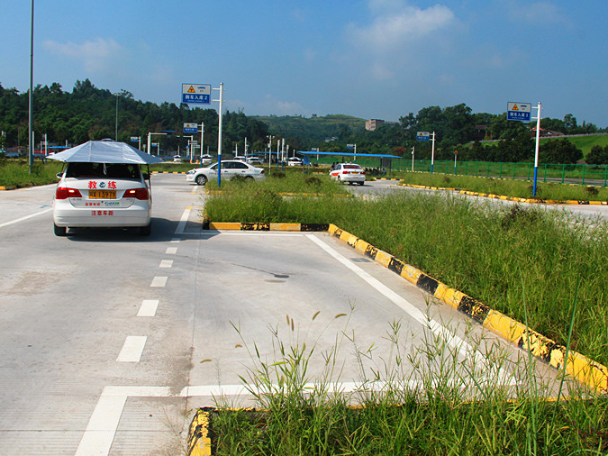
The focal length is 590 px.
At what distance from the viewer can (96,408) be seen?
407cm

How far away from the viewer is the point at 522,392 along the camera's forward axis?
3456 millimetres

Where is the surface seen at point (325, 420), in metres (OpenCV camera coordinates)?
(0.12, 1.10, 3.35)

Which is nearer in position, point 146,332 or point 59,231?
point 146,332

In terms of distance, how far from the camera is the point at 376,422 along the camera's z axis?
133 inches

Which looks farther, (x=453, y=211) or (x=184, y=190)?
(x=184, y=190)

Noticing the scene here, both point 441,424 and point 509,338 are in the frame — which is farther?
point 509,338

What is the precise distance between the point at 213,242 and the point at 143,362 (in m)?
7.03

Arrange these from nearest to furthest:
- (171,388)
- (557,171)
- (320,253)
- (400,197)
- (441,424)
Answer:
(441,424), (171,388), (320,253), (400,197), (557,171)

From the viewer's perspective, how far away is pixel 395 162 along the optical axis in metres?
79.4

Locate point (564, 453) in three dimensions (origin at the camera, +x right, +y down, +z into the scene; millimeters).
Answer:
(1326, 1149, 2999)

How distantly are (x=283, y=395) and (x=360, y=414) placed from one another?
479mm

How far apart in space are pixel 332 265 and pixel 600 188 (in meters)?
31.0

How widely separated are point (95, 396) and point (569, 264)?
5.35m

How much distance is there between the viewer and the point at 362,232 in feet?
39.9

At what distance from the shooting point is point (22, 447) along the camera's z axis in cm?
352

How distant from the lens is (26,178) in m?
28.1

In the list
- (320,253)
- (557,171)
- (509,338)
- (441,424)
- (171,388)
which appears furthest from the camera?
(557,171)

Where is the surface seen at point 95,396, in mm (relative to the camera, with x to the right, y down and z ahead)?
(-1523, 1224, 4279)

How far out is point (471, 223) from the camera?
395 inches

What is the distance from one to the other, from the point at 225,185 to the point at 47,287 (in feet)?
40.3

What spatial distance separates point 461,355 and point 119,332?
10.8 feet

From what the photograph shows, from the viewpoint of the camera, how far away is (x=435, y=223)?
34.4 ft
